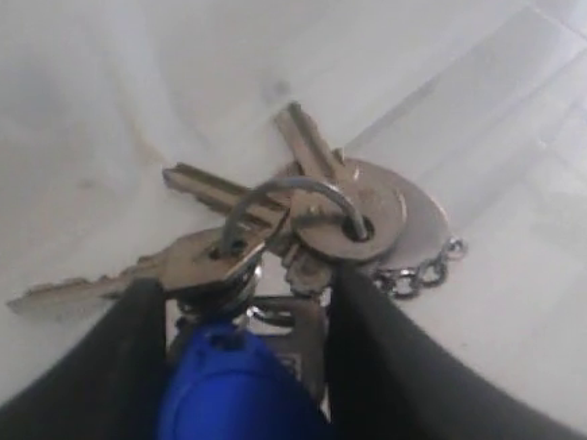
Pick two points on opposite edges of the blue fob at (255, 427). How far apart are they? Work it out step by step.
Real span: about 2.8 cm
Edges: (158, 427), (329, 427)
Span in pixels = 329 - 158 = 171 px
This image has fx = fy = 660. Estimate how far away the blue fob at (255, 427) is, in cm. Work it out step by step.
Depth = focal length * real span / span in pixels = 660 * 2.8 / 171 = 10.8 cm
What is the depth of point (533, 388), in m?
0.199
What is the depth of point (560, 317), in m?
0.208
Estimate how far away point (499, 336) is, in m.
0.207
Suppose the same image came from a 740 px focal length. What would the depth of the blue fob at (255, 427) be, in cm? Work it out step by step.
Depth = focal length * real span / span in pixels = 740 * 2.8 / 171 = 12.1 cm
